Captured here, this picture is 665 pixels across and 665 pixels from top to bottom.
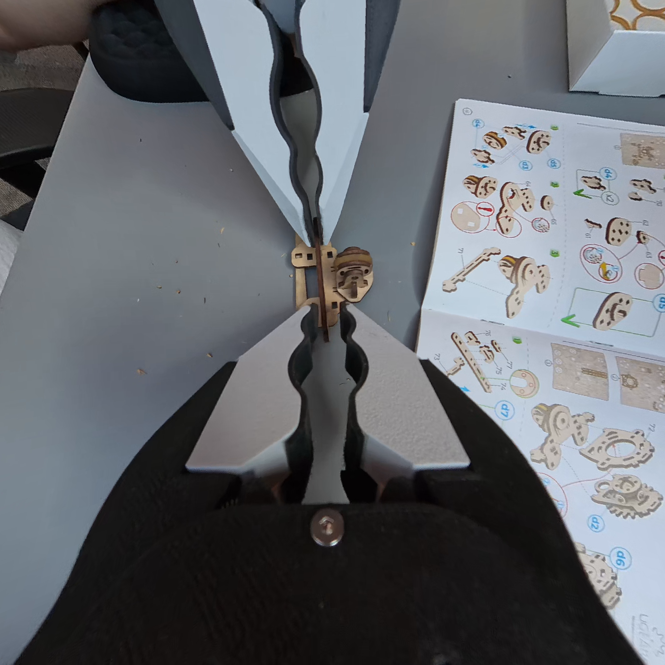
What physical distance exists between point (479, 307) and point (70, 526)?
25.8 cm

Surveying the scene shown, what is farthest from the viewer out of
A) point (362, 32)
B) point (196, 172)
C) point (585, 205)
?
point (196, 172)

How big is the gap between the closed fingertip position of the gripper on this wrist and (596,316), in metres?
0.148

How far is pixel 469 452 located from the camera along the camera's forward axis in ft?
0.220

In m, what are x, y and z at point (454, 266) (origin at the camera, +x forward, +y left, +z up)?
(0.160, -0.070, 0.038)

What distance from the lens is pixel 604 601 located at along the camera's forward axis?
0.134 m

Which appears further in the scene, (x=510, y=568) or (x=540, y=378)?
(x=540, y=378)

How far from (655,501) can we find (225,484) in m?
0.206

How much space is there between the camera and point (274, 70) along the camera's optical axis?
11.3 centimetres

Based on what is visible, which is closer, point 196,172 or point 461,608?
point 461,608

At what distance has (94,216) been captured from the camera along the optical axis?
18.9 cm

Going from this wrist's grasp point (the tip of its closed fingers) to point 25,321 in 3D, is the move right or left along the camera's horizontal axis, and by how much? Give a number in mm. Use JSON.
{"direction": "left", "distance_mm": 192}

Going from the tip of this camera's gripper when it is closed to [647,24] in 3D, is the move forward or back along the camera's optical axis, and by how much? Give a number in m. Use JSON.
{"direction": "forward", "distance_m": 0.042}

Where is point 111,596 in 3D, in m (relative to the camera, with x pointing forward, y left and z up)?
(0.042, 0.034, -0.040)

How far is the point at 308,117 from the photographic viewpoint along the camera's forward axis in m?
0.197

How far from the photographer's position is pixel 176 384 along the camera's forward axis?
6.50 inches

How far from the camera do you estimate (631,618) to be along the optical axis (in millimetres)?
133

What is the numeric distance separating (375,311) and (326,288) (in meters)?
0.032

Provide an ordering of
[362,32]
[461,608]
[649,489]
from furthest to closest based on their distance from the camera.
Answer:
[649,489] > [362,32] > [461,608]

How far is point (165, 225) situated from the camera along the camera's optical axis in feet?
0.608

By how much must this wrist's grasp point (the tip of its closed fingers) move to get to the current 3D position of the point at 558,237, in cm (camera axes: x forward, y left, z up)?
(0.8, -13.2, 4.2)

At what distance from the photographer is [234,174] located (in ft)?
0.626

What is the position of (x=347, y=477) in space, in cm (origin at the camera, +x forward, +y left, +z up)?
(15.1, -0.8, -7.8)

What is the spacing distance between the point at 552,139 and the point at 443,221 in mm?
98

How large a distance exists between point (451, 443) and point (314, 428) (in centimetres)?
10.0

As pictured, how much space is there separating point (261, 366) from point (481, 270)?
0.135m

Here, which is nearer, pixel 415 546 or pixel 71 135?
pixel 415 546
